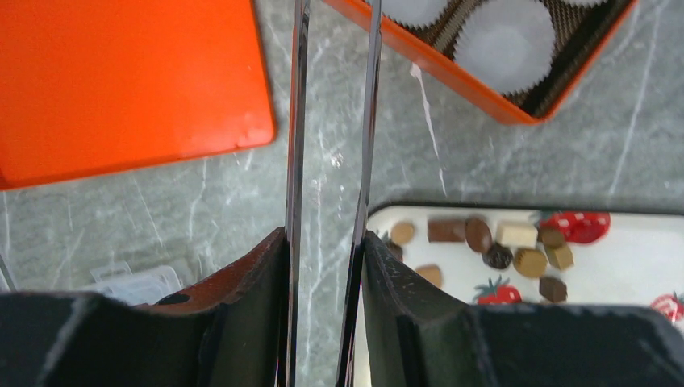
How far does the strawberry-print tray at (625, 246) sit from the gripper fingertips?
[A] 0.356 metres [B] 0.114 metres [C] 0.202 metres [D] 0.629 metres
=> A
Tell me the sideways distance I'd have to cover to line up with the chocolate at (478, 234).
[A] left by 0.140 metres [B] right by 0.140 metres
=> B
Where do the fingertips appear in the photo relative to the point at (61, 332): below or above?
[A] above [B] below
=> A
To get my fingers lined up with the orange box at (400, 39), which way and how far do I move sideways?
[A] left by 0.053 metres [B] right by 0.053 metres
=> B
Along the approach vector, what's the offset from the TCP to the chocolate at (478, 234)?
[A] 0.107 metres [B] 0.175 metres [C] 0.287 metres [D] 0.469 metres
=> A
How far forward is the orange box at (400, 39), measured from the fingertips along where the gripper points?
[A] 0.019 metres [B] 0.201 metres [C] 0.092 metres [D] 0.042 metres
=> B
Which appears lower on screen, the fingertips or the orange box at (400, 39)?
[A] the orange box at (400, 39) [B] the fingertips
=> B
